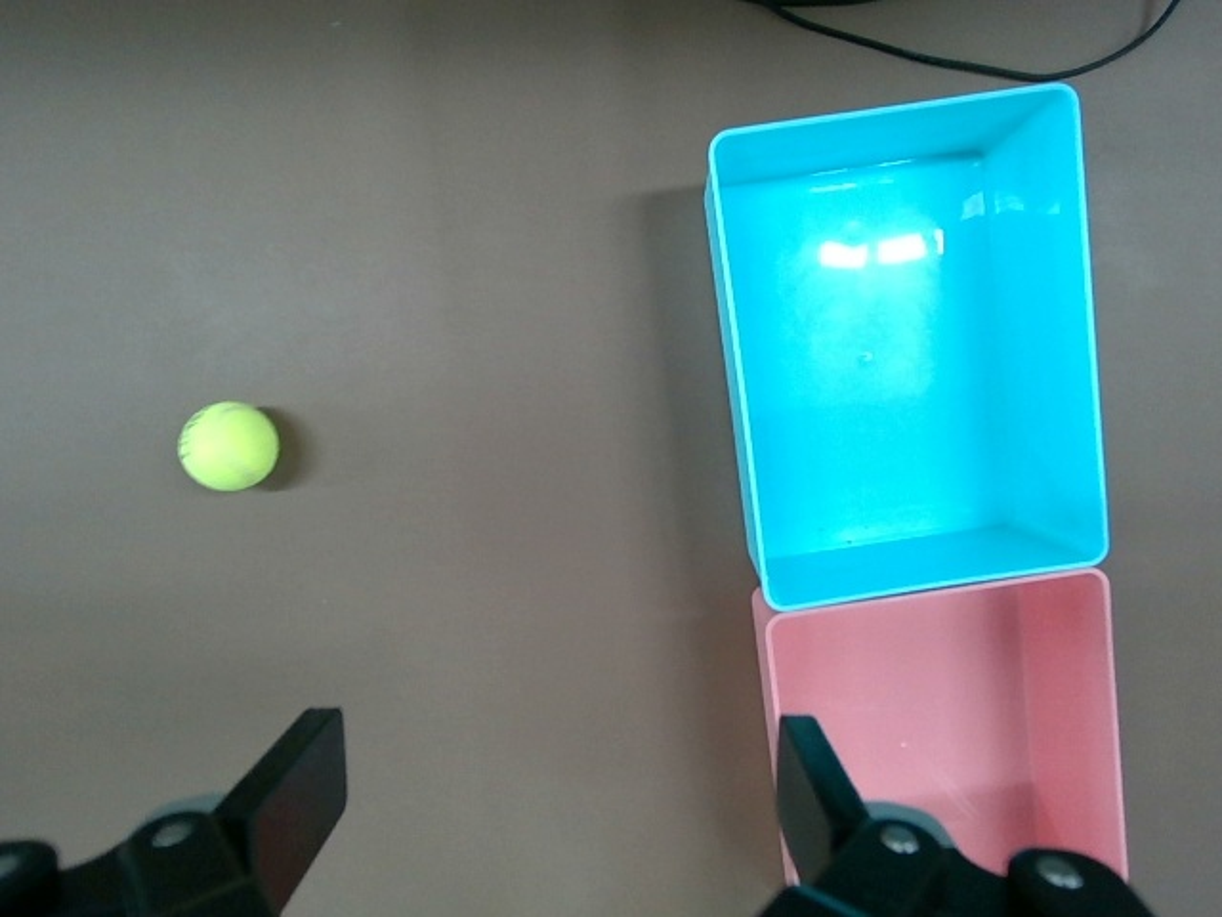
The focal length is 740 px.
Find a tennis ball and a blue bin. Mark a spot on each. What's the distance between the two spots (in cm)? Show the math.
Tennis ball: pixel (226, 440), depth ≈ 54.4 cm
Blue bin: pixel (902, 256), depth ≈ 58.3 cm
Difference across the image ≈ 53.6 cm
Depth difference = 58.3 - 54.4 = 3.9 cm
Distance = √(difference across the image² + depth difference²) = √(53.6² + 3.9²) = 53.7 cm
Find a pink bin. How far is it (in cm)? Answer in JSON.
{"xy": [961, 702], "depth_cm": 61.7}
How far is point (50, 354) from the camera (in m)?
0.582
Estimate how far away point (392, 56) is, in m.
0.562
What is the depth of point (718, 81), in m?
0.567
